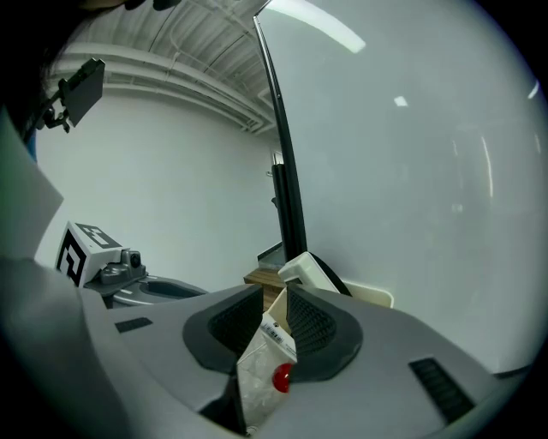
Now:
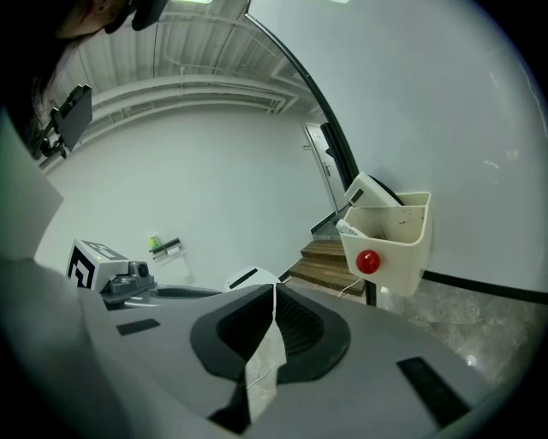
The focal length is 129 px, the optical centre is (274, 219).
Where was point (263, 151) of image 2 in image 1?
[225, 166]
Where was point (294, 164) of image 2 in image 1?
[254, 187]
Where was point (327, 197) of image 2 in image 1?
[279, 225]
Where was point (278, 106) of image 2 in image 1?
[254, 127]
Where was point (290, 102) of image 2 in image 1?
[266, 127]
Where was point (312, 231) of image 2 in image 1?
[259, 257]
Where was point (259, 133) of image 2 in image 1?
[226, 147]
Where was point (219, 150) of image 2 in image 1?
[179, 152]
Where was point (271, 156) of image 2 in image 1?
[231, 174]
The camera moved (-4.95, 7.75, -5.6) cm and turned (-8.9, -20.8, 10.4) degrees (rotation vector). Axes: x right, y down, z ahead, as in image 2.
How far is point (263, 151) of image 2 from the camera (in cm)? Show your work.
In image 1: (225, 166)
Lens distortion: small
Corrected for the turn = (225, 166) rotated by (8.9, 20.8, -10.4) degrees = (262, 152)
Disparity in x = 262 - 263 = -1 px, too small to triangulate
Estimated depth ≈ 170.7 cm
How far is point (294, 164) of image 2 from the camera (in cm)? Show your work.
In image 1: (254, 187)
Lens distortion: small
Corrected for the turn = (254, 187) rotated by (8.9, 20.8, -10.4) degrees = (294, 165)
Disparity in y = 165 - 164 = 1 px, too small to triangulate
Estimated depth ≈ 203.3 cm
